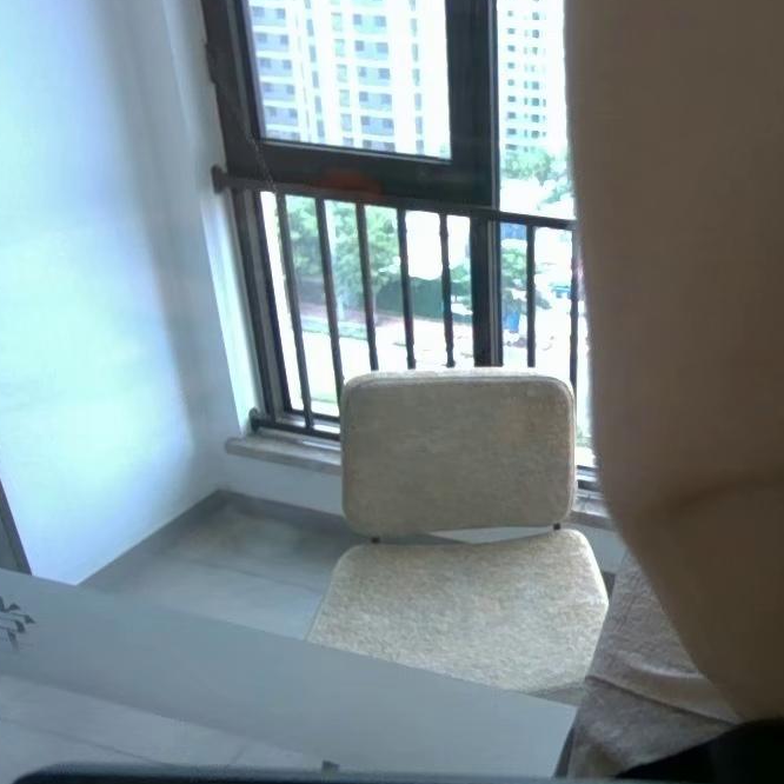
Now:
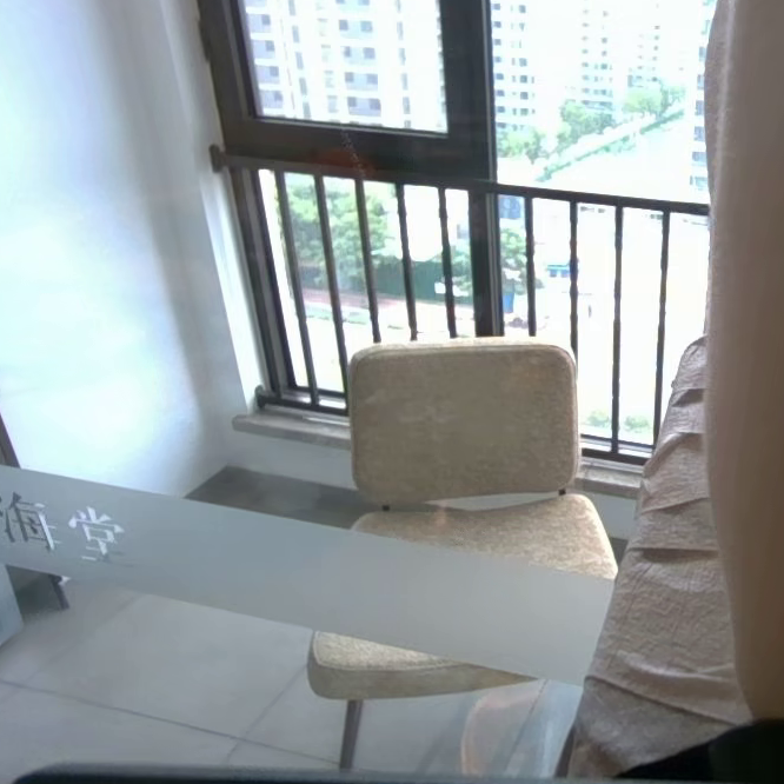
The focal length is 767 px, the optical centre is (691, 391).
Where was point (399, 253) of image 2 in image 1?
[399, 277]
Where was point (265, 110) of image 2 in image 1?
[272, 131]
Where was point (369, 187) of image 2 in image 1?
[370, 211]
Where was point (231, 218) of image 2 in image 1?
[231, 238]
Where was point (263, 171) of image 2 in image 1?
[264, 192]
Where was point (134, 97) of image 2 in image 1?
[138, 115]
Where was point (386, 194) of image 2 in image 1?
[390, 215]
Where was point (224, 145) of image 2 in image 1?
[226, 166]
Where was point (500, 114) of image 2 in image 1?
[510, 137]
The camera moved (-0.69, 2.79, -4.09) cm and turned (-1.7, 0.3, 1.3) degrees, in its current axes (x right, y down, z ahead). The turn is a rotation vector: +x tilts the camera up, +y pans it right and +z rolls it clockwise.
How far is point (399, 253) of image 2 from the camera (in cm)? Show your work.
In image 1: (399, 277)
Lens distortion: small
With the camera's turn undone = (399, 277) rotated by (1.7, -0.3, -1.3) degrees = (390, 260)
Parallax in x = 390 - 399 = -9 px, too small to triangulate
Estimated depth ≈ 202.3 cm
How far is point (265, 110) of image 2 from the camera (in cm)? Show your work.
In image 1: (272, 131)
Lens distortion: small
With the camera's turn undone = (272, 131) rotated by (1.7, -0.3, -1.3) degrees = (256, 114)
Parallax in x = 256 - 265 = -9 px, too small to triangulate
Estimated depth ≈ 193.7 cm
